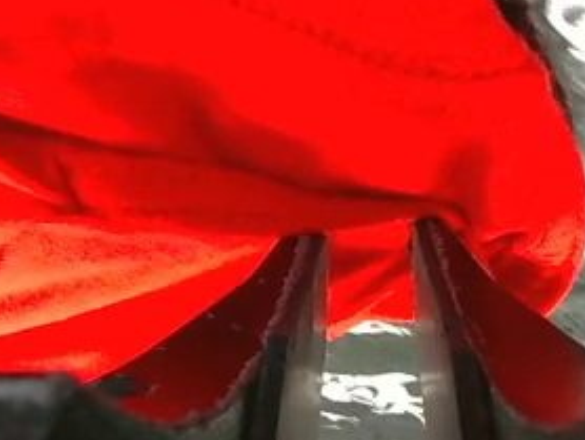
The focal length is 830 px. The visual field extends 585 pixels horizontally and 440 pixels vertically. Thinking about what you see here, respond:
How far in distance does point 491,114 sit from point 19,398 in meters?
0.092

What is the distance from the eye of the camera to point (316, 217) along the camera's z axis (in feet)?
0.440

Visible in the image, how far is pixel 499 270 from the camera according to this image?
146 mm

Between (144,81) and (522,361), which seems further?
(144,81)

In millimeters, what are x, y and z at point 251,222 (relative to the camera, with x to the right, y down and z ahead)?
(-6, 0, 134)

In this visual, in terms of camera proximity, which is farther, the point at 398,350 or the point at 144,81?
the point at 398,350

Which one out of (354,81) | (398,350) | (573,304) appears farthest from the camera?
(398,350)

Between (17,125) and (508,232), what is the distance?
0.079 m

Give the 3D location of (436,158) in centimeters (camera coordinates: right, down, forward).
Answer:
(2.2, -0.9, 12.5)

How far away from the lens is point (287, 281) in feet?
0.373

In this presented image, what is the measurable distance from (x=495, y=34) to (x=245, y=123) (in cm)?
3.8

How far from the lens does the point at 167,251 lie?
0.140m

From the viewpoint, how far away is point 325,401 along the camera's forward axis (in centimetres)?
23.2

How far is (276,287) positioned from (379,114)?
29mm

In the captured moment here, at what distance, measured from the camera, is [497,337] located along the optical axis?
0.091 metres

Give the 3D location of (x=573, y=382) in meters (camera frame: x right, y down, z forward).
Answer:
(0.026, 0.015, 0.076)

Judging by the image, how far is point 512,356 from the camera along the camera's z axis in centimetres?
8.5

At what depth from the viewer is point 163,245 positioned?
13.9 cm

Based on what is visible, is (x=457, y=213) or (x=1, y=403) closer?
(x=1, y=403)

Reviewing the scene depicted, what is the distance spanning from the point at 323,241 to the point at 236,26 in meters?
0.042

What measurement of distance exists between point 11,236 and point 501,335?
8.3 cm

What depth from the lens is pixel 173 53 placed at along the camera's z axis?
4.36 inches

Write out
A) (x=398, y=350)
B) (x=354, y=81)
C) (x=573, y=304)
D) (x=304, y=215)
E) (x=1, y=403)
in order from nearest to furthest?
(x=1, y=403) < (x=354, y=81) < (x=304, y=215) < (x=573, y=304) < (x=398, y=350)
